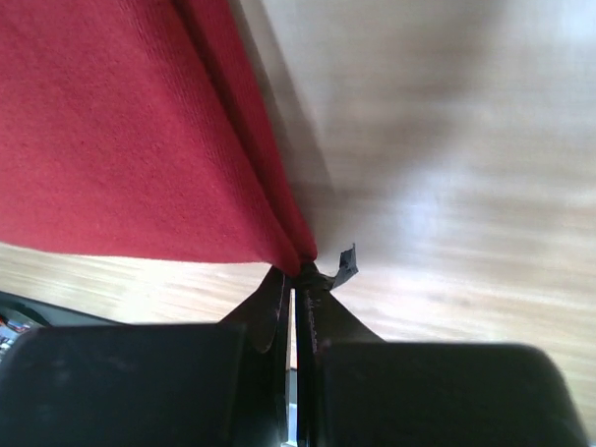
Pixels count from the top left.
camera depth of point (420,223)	11 cm
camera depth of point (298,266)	13 cm
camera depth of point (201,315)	26 cm
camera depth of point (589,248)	10 cm
